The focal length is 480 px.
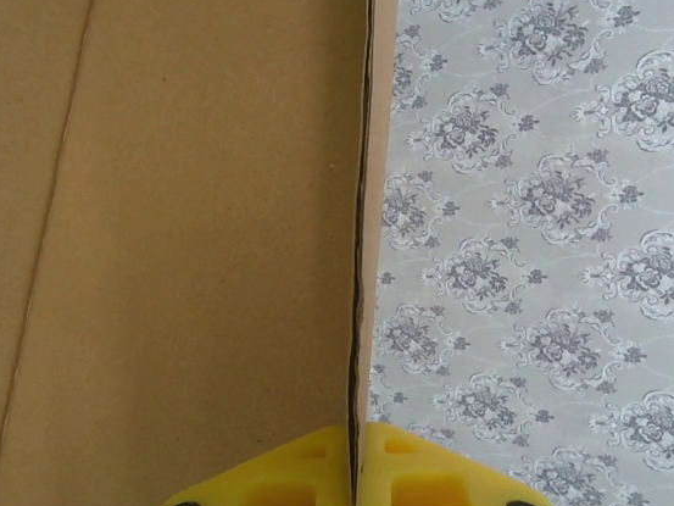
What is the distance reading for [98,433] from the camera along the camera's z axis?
155 millimetres

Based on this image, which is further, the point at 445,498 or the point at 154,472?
the point at 154,472

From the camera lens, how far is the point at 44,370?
163 mm

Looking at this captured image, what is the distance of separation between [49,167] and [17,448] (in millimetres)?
99

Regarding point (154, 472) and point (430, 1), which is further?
point (430, 1)

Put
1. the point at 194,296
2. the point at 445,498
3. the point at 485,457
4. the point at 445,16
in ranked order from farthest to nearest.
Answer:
the point at 485,457 → the point at 445,16 → the point at 194,296 → the point at 445,498

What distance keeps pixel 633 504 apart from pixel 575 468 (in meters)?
0.04

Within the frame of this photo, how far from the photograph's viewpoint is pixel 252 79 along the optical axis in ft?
0.48

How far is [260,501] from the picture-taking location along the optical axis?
0.231ft

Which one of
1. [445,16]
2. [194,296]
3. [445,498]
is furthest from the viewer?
[445,16]

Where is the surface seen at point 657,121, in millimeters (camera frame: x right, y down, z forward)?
(211, -87, 309)

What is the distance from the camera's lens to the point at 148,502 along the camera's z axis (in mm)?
148

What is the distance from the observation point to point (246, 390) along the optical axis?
13.9 centimetres

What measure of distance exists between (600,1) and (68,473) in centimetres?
39.2

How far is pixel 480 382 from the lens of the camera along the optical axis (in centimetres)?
40.2

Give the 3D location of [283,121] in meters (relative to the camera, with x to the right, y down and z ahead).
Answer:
(-0.016, -0.039, 0.142)

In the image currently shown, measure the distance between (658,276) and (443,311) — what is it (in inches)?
6.37

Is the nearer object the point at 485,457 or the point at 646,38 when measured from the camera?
the point at 646,38

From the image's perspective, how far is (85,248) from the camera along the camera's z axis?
161 millimetres

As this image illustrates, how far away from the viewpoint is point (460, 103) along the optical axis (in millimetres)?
375

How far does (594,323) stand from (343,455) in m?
0.33

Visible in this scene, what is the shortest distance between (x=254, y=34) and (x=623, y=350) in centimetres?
33.4

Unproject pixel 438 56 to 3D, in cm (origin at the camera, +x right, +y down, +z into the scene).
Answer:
(8.0, -15.5, 37.8)
